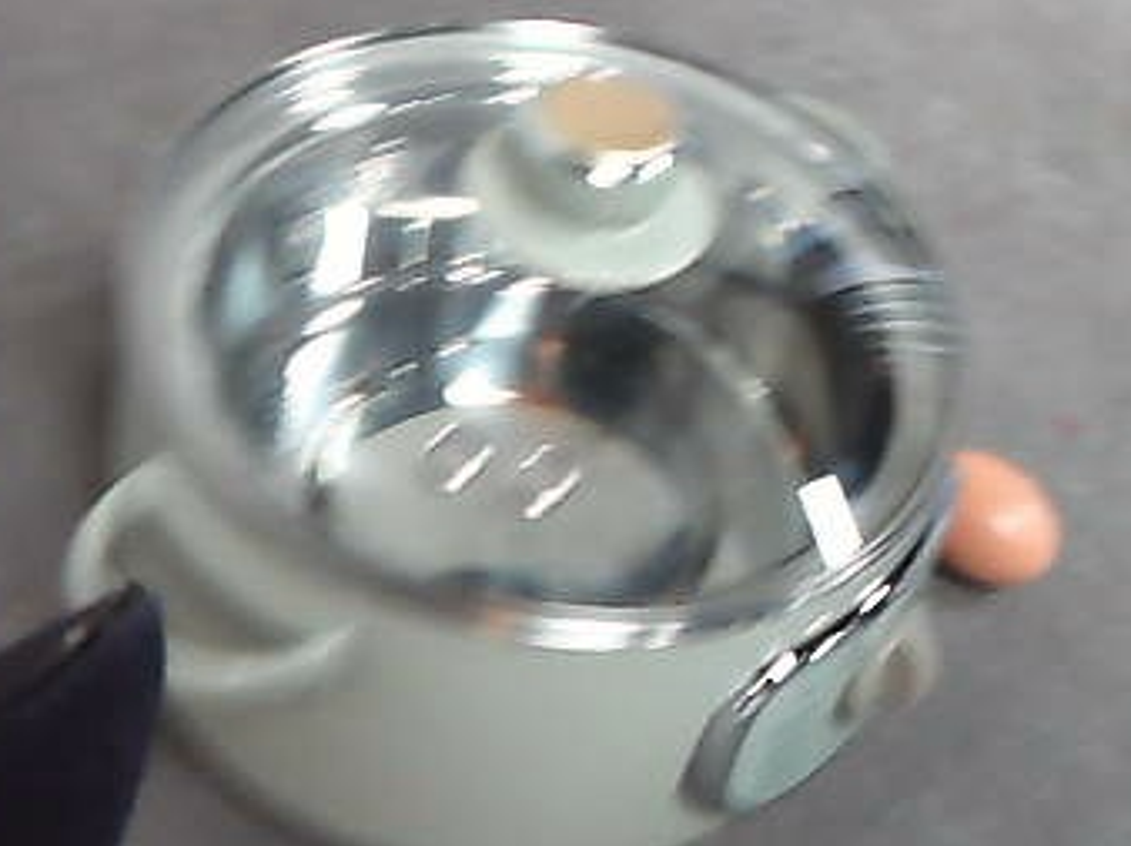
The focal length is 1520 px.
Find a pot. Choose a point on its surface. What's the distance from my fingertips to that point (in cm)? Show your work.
Where the fingertips would meet: at (673, 626), depth ≈ 13.3 cm
Pot: at (533, 687), depth ≈ 35.6 cm
Ahead = object depth - fingertip depth = 35.6 - 13.3 = 22.3 cm
Right of the fingertips ≈ -3.3 cm
Down from the fingertips ≈ 5.9 cm
Total distance = sqrt(ahead^2 + right^2 + down^2) = sqrt(22.3^2 + (-3.3)^2 + 5.9^2) = 23.3 cm
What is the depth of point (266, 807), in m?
0.447
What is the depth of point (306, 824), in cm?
42.0
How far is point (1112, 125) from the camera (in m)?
0.802
